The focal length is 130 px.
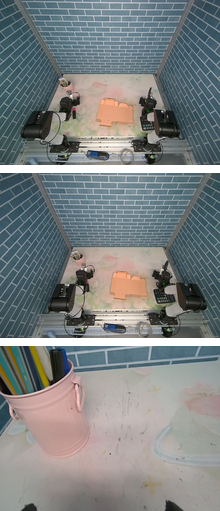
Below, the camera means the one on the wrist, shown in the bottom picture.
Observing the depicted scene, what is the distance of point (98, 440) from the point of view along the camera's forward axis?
9.09 inches

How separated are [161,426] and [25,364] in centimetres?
22.0

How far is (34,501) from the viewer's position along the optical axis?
0.170 meters

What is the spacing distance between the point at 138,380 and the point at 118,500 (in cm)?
27.7

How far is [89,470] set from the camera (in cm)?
19.6

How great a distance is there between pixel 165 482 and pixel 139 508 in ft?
0.157

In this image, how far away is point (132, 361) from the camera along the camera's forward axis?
38.8 cm

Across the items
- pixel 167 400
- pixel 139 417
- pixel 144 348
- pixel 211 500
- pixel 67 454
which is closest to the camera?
pixel 211 500

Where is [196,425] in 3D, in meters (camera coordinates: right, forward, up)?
(0.149, 0.241, 0.004)

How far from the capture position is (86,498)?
0.172 meters

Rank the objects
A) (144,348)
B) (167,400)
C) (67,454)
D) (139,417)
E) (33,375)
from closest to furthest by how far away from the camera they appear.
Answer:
(33,375) → (67,454) → (139,417) → (167,400) → (144,348)

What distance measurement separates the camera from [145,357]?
1.254ft

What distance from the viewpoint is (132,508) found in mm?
163

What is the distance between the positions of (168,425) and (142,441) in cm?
6.0

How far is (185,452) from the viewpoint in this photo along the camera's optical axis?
0.208 m

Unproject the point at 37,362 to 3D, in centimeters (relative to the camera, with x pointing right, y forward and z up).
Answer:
(-7.9, 13.7, 6.6)

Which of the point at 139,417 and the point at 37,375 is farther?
the point at 139,417

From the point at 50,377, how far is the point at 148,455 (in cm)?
17.2

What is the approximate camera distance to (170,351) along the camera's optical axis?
372mm

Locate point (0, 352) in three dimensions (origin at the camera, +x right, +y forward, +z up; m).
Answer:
(-0.096, 0.108, 0.062)

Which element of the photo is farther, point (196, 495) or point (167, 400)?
point (167, 400)

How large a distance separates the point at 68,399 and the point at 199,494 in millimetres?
197

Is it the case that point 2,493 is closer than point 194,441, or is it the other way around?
point 2,493
